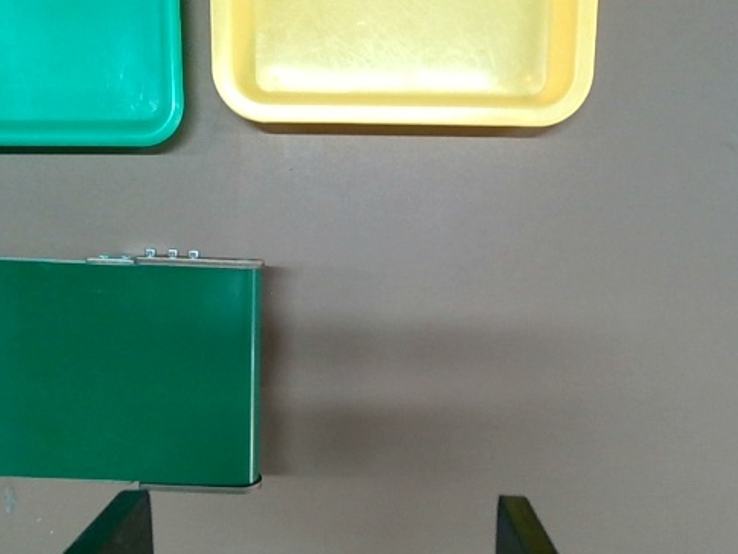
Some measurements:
(1) What distance separates the spot at (20, 292) from the camera? (Unit: millimeters)
Solution: 382 mm
(2) Which of the two, the long dark-green conveyor belt at (61, 369) or the spot at (422, 248), is further from the camera?
Solution: the spot at (422, 248)
(3) Tell me the distance between the spot at (286, 299) and the long dark-green conveyor belt at (61, 369). (Unit: millimeters)
Solution: 162 mm
(4) From the camera's viewpoint, is the spot at (192, 440) closer in than the spot at (407, 413)? (yes/no)
Solution: yes
